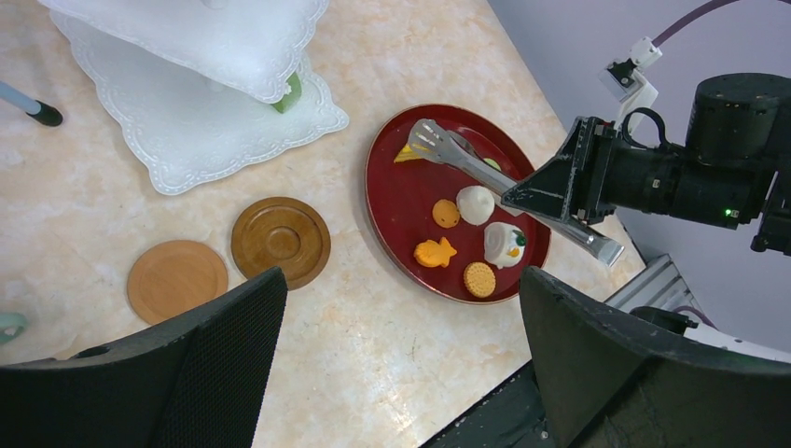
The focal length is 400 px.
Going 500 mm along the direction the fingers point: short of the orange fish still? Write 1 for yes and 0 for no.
0
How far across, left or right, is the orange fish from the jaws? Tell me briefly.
For the orange fish: 42 mm right.
